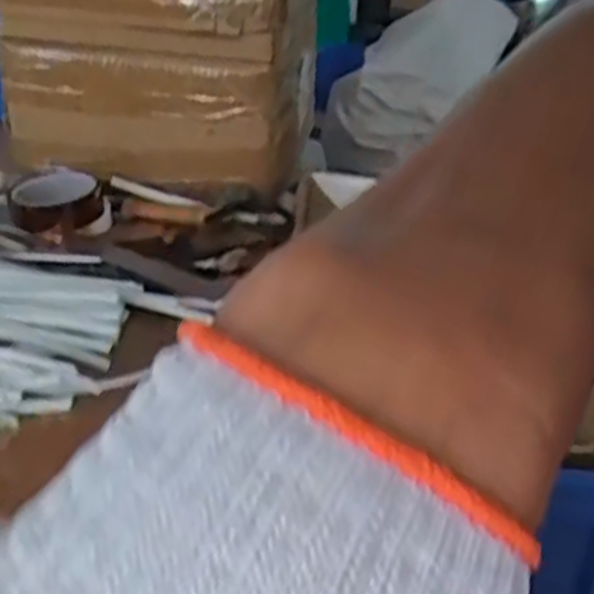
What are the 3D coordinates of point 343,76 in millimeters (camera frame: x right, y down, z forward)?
(147, -701, 2671)

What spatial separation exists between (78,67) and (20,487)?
0.59 meters

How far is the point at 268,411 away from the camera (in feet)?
0.40

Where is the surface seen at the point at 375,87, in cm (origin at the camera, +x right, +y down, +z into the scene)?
(24.8, -66.6, 266.3)

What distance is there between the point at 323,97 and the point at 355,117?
129 mm

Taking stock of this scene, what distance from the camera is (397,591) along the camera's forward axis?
0.11 metres

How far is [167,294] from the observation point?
0.79m

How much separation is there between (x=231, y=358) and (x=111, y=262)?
0.71 metres

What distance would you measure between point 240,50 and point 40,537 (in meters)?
0.89

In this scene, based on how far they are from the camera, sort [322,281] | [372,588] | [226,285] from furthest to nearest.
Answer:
[226,285]
[322,281]
[372,588]

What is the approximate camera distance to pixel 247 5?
0.94m

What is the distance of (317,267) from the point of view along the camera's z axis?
5.49 inches

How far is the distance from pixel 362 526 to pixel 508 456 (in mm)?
26

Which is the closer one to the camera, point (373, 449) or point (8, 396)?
point (373, 449)

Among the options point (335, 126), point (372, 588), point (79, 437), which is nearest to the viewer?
point (372, 588)

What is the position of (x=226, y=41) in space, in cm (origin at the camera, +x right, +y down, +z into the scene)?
(-8.0, -29.0, 95.8)

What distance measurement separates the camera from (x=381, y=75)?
8.640 ft

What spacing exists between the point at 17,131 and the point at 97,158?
10.0 centimetres

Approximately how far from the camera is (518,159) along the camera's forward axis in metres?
0.17

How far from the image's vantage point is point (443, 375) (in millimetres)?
125

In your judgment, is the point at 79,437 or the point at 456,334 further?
the point at 79,437

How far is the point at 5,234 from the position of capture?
926 mm

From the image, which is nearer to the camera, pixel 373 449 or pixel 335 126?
pixel 373 449
